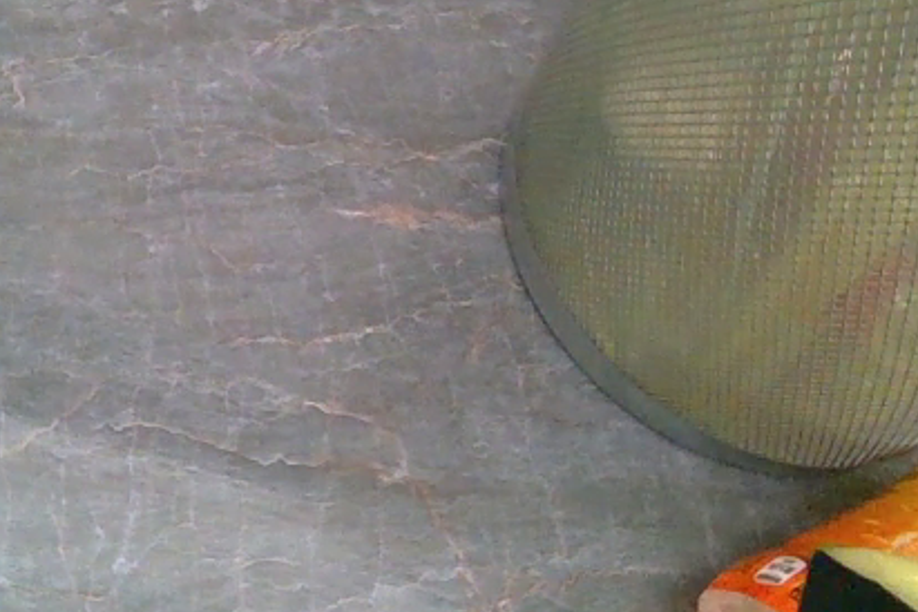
### Moving sideways, through which edge could the bin at x=767, y=182 leave the frame after the shorter trip: left or right?
A. right B. left
A. right

### Which side of the image is free of the bin at x=767, y=182, left or right?
A. left B. right
A. left

